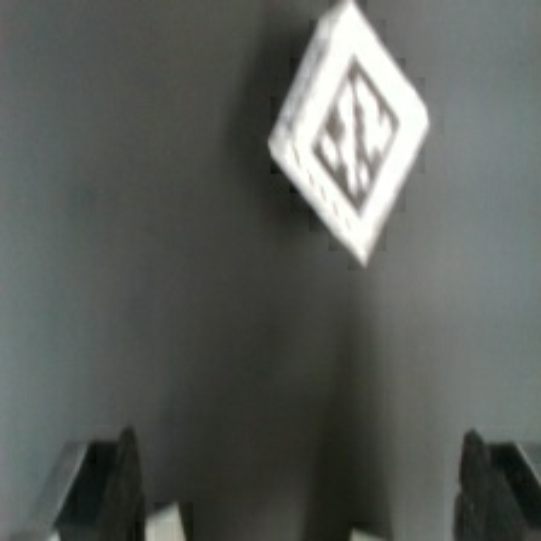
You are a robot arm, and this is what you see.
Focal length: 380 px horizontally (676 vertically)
Operator: Please compute the straight-line distance between the surface at (13, 443) and the surface at (213, 291).
a. 12cm b. 5cm c. 18cm d. 8cm
Robot: d
Operator: What is the depth value of the surface at (189, 150)?
a. 13cm b. 6cm
Robot: a
Operator: distance camera the surface at (213, 291)
a. 14cm b. 21cm c. 46cm d. 31cm
Robot: a
Operator: Check whether the distance from the camera to the surface at (160, 450) is below 21cm.
a. Yes b. No
Robot: a
Operator: Give me the depth of the surface at (235, 431).
a. 23cm b. 15cm
Robot: b
